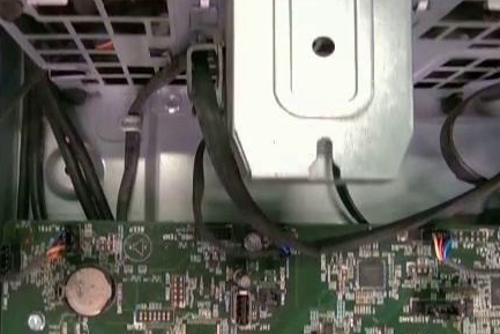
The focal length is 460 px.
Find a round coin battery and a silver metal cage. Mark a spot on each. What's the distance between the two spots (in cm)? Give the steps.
Round coin battery: at (89, 290), depth ≈ 19.5 cm
Silver metal cage: at (323, 60), depth ≈ 12.2 cm
Gap in the image plane ≈ 10.7 cm
Depth gap = 19.5 − 12.2 = 7.3 cm
Distance = √(gap in the image plane² + depth gap²) = √(10.7² + 7.3²) = 13.0 cm
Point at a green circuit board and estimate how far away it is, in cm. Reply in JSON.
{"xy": [360, 325], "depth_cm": 19.9}
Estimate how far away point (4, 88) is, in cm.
20.0
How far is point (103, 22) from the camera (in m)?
0.149
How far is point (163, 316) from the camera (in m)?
0.200
